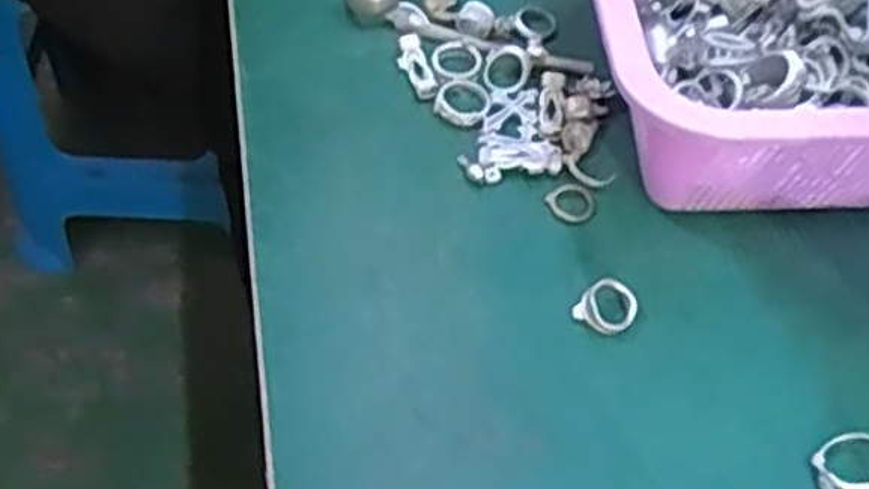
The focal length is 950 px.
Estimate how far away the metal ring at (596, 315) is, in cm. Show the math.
Edges: (583, 291), (632, 325)
Actual size: about 2.4 cm
Apparent size = sqrt((632 - 583)^2 + (325 - 291)^2) = 60 px
Distance = focal length * actual size / apparent size = 950 * 2.4 / 60 = 38.0 cm
